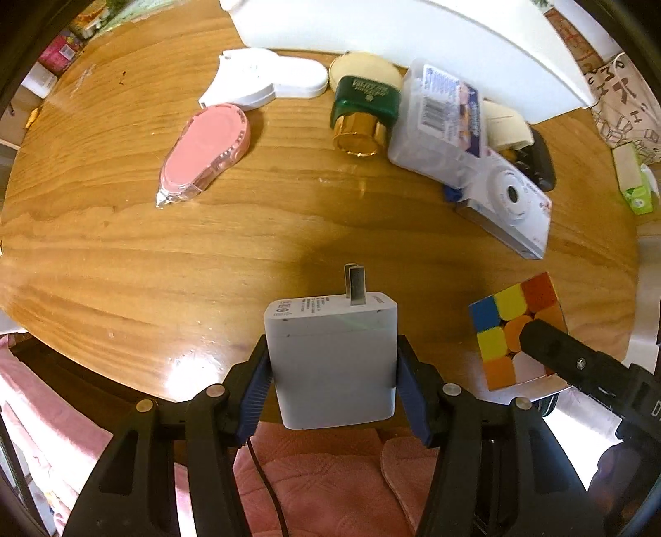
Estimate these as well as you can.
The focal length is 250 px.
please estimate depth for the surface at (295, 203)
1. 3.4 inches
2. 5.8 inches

2. 5.8 inches

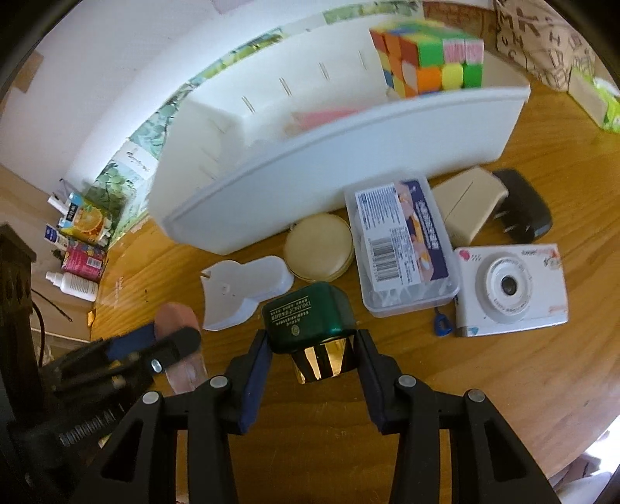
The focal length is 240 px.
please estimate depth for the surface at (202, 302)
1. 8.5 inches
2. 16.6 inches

1. 8.5 inches

